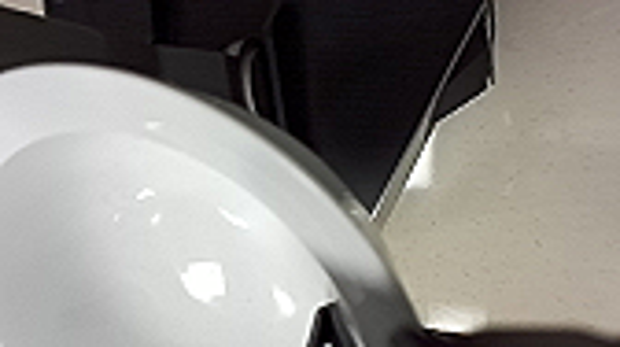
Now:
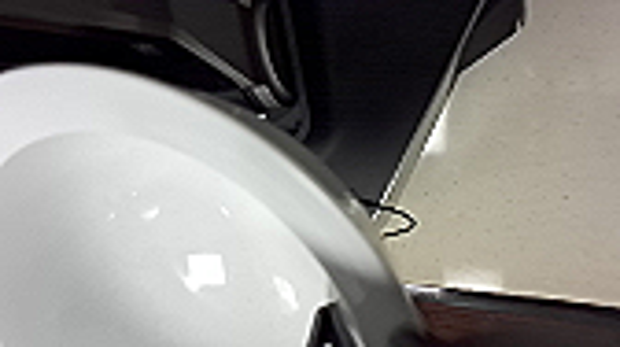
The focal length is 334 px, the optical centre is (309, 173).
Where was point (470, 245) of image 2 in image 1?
[448, 286]
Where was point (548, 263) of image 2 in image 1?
[522, 308]
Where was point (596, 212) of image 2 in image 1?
[567, 258]
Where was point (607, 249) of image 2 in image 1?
[578, 295]
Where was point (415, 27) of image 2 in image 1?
[391, 83]
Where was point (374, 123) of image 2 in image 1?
[351, 169]
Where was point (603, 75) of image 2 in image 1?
[570, 129]
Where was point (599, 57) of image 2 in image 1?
[567, 112]
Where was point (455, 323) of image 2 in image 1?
out of view
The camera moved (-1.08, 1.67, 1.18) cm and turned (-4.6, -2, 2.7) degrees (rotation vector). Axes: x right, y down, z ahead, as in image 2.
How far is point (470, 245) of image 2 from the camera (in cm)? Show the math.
In image 1: (448, 286)
Lens distortion: small
With the camera's turn undone = (448, 286) rotated by (4.6, 2, -2.7) degrees = (463, 252)
Disparity in x = 463 - 470 = -7 px, too small to triangulate
Depth: about 70.4 cm
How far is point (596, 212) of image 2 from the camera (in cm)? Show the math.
In image 1: (567, 258)
Lens distortion: small
With the camera's turn undone = (567, 258) rotated by (4.6, 2, -2.7) degrees = (585, 219)
Disparity in x = 585 - 596 = -11 px
Pixels from centre = 585 - 309 = 276 px
Depth = (focal length * move right - pixels from centre * move ahead) / disparity = (334 * (-1.08) - 276 * 1.18) / (-11) = (-360.72 - 325.68) / (-11) = -686.4 / (-11) = 62.4 cm
